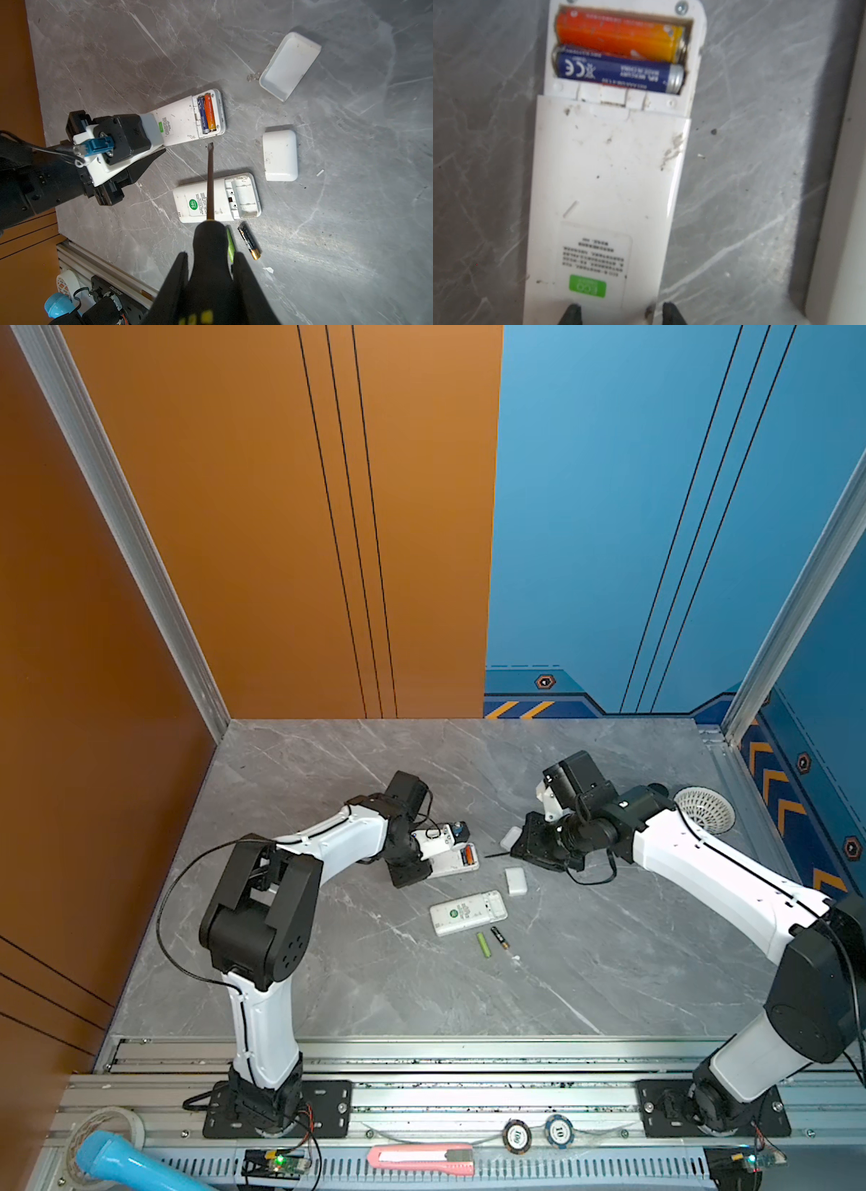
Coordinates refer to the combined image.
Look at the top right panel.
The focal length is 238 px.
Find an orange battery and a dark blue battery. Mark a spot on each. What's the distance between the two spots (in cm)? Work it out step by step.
Orange battery: pixel (619, 33), depth ≈ 8.1 cm
Dark blue battery: pixel (616, 69), depth ≈ 8.1 cm
Gap in the image plane ≈ 1.2 cm
Depth gap = 8.1 − 8.1 = 0.0 cm
Distance = √(gap in the image plane² + depth gap²) = √(1.2² + 0.0²) = 1.2 cm
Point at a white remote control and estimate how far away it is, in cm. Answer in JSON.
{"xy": [604, 193], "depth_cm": 8.7}
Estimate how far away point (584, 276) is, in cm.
9.3
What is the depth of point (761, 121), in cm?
9.1
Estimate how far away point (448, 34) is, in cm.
10.5
